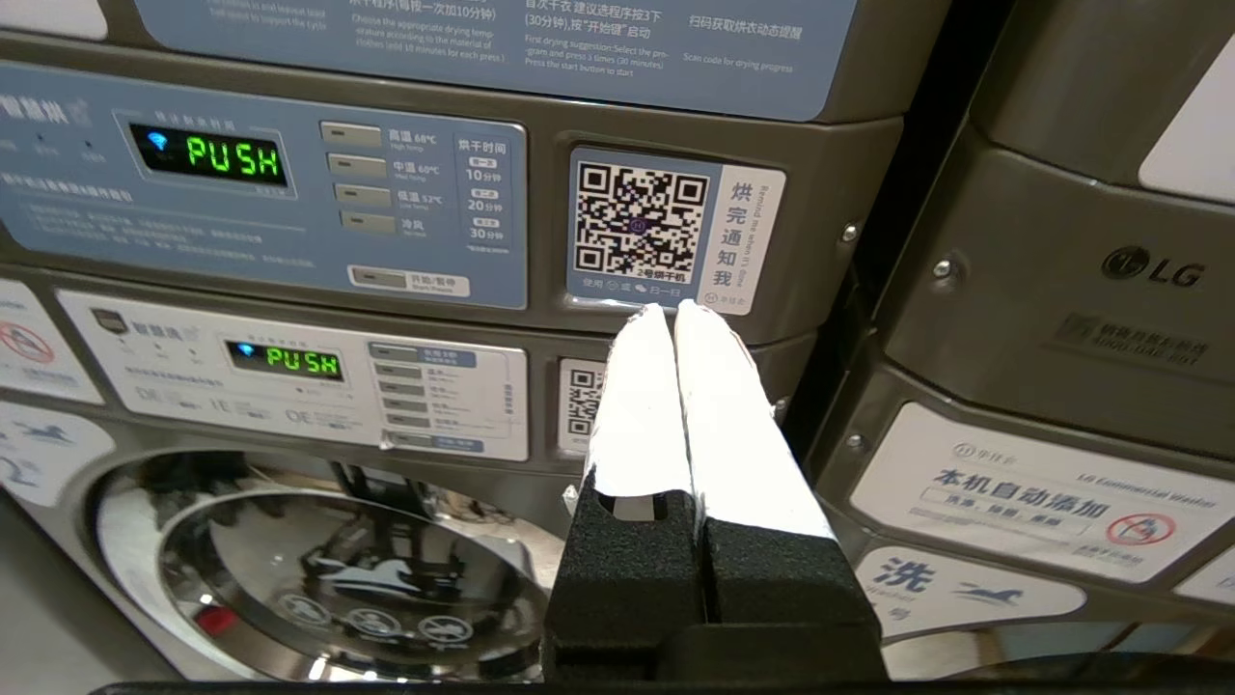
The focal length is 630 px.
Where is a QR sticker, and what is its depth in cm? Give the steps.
Pixel: (641, 204)
Opposite edges: (576, 215), (701, 230)
Apparent span = √((701 − 576)² + (230 − 215)²) = 126 px
Real span ≈ 6.2 cm
Depth = focal length × real span ÷ apparent span = 630 × 6.2 ÷ 126 = 31.0 cm
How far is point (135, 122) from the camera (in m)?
0.284
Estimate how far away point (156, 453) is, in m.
0.467
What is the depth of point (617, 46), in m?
0.251
